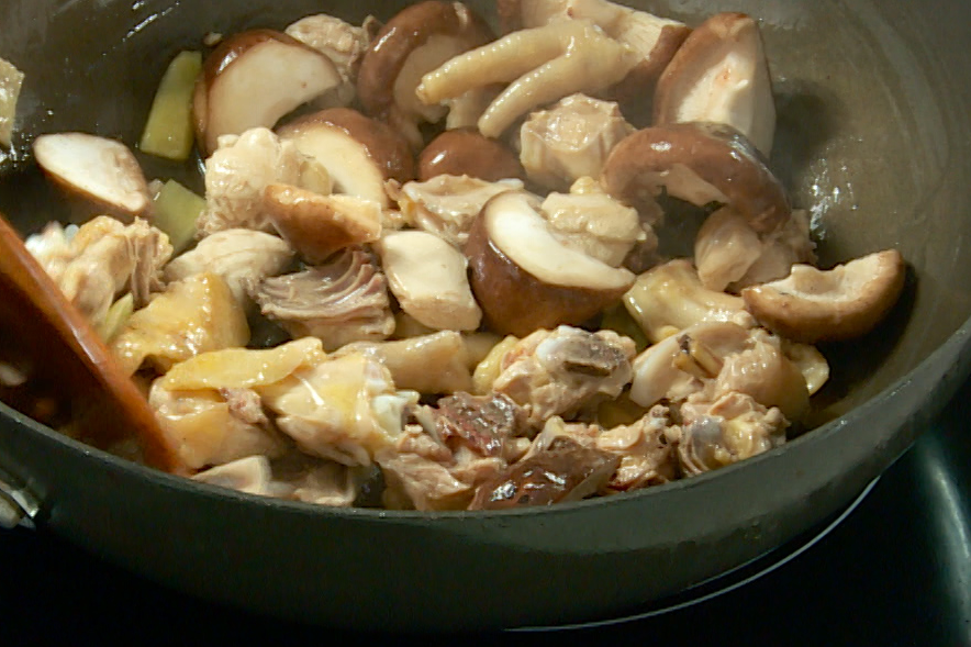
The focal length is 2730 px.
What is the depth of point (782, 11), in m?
0.827
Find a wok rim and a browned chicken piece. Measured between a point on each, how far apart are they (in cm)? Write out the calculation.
Wok rim: pixel (448, 519), depth ≈ 59.6 cm
Browned chicken piece: pixel (721, 368), depth ≈ 73.1 cm
Gap in the image plane ≈ 7.9 cm
Depth gap = 73.1 - 59.6 = 13.5 cm
Straight-line distance = √(gap in the image plane² + depth gap²) = √(7.9² + 13.5²) = 15.6 cm
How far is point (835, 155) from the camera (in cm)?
81.0
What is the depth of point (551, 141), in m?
0.808
